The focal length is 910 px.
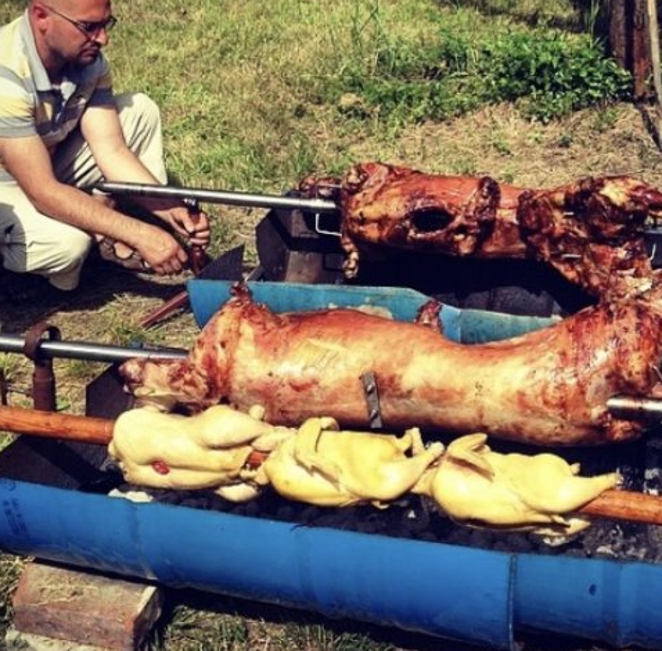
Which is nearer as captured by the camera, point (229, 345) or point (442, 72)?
point (229, 345)

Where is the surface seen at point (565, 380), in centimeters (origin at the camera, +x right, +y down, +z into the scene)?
(81, 19, 310)

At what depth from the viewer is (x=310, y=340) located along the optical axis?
11.4 ft

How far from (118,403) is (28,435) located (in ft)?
1.59

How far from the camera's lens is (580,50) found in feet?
23.9

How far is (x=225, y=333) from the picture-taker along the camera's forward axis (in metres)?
3.53

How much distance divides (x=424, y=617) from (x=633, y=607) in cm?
68

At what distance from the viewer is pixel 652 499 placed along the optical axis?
2788 mm

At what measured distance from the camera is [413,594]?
3004 mm

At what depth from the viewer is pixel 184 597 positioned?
3812mm

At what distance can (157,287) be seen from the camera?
239 inches

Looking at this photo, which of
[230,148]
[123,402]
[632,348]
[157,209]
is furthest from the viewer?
[230,148]

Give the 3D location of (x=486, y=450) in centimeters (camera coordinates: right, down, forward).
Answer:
(53, 43, 308)

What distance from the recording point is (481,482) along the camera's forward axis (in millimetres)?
2957

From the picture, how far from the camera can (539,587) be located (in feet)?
9.40

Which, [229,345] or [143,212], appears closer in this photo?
[229,345]

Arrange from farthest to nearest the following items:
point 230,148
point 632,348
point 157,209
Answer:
point 230,148 → point 157,209 → point 632,348

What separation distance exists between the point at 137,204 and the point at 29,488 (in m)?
3.38

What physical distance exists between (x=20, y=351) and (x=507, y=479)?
2.03m

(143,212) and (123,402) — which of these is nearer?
(123,402)

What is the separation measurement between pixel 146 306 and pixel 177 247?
41.4 inches

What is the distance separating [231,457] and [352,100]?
16.5ft

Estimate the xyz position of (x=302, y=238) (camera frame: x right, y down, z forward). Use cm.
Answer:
(-15, -47, 497)
